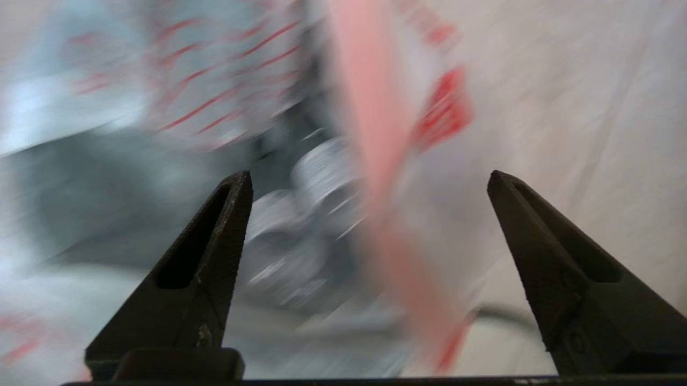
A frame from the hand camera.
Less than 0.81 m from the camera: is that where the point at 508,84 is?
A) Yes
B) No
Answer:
A)
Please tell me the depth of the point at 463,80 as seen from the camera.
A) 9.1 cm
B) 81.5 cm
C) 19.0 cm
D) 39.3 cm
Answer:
D)
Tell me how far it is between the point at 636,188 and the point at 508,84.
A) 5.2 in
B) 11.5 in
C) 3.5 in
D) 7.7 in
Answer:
D)
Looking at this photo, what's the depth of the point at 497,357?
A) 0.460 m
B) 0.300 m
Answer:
A)
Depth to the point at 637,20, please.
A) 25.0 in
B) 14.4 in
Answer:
B)
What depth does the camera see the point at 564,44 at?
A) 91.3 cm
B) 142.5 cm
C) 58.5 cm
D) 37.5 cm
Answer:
D)
